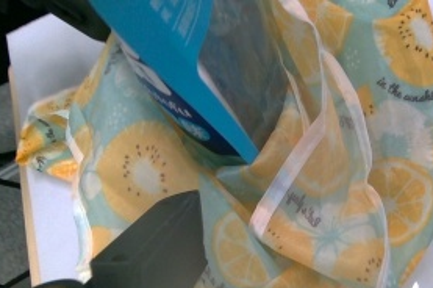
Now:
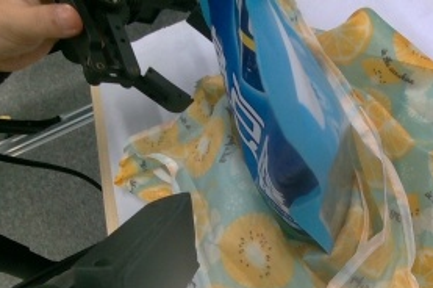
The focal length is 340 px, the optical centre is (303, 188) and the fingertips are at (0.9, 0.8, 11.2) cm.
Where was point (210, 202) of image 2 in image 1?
[94, 127]
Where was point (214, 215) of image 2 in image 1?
[97, 138]
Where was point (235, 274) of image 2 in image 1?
[122, 209]
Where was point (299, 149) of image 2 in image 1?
out of view
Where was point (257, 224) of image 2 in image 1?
[146, 135]
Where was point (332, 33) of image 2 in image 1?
out of view
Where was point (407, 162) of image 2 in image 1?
[349, 46]
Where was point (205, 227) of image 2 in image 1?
[88, 158]
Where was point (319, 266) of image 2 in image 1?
[242, 188]
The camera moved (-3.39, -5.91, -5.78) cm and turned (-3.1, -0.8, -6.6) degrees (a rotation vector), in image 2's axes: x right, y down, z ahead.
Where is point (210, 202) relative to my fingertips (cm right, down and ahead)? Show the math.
Same point in image 1: (94, 127)
Lens distortion: small
Without the rotation = (94, 127) rotated by (3.1, 0.8, 6.6) degrees = (107, 85)
Shift in y = 85 - 202 = -117 px
Pixels from centre = 85 - 188 = -103 px
Depth = (focal length * move down - pixels from centre * move ahead) / shift = (340 * (-5.91) - (-103) * (-5.78)) / (-117) = (-2009.4 - 595.34) / (-117) = -2604.74 / (-117) = 22.3 cm
Right of the camera = (x - centre x) * depth / focal length = (210 - 303) * 22.3 / 340 = -6.1 cm
Down from the camera = (y - centre y) * depth / focal length = (202 - 188) * 22.3 / 340 = 0.9 cm
Offset = (right, down, depth) - fingertips = (-6.1, 0.9, 22.3) - (0.9, 0.8, 11.2) = (-7.0, 0.1, 11.1) cm
Would closing now pinch that exact spot? no
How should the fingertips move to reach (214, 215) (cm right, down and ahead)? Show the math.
Same point in image 1: (97, 138)
Lens distortion: small
Without the rotation = (97, 138) rotated by (3.1, 0.8, 6.6) degrees = (109, 96)
Shift in y = 96 - 215 = -119 px
Pixels from centre = 96 - 188 = -92 px
Depth = (focal length * move down - pixels from centre * move ahead) / shift = (340 * (-5.91) - (-92) * (-5.78)) / (-119) = (-2009.4 - 531.76) / (-119) = -2541.16 / (-119) = 21.4 cm
Right of the camera = (x - centre x) * depth / focal length = (214 - 303) * 21.4 / 340 = -5.6 cm
Down from the camera = (y - centre y) * depth / focal length = (215 - 188) * 21.4 / 340 = 1.7 cm
Offset = (right, down, depth) - fingertips = (-5.6, 1.7, 21.4) - (0.9, 0.8, 11.2) = (-6.5, 0.9, 10.2) cm
Would closing now pinch that exact spot? no
